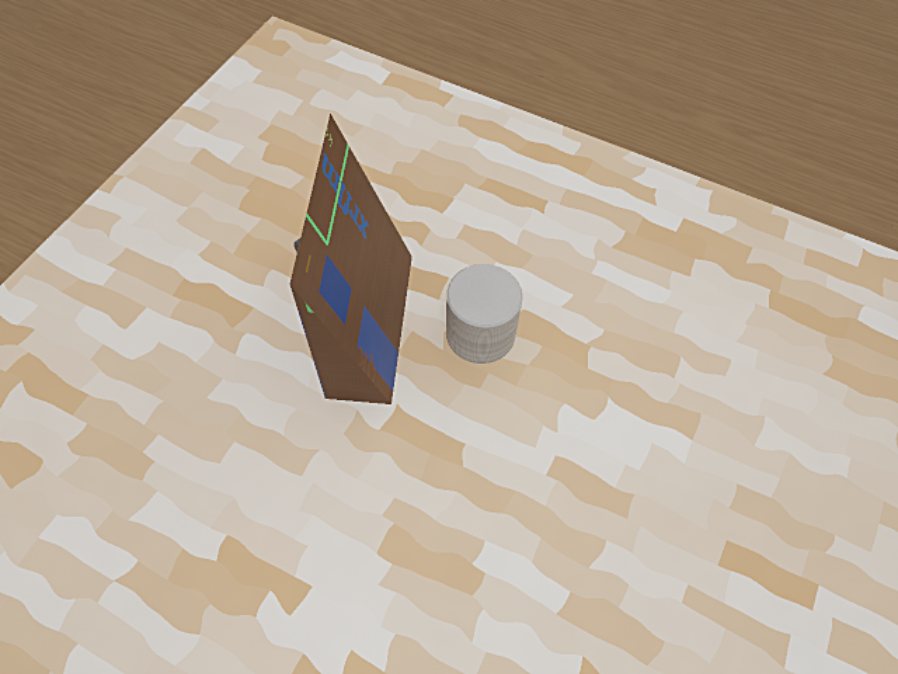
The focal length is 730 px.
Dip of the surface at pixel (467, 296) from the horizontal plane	0°
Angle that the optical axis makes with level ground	60°
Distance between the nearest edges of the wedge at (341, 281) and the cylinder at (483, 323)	2 centimeters
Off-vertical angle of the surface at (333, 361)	0°
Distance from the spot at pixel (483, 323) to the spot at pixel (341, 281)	6 centimeters
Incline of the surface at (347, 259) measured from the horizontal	72°
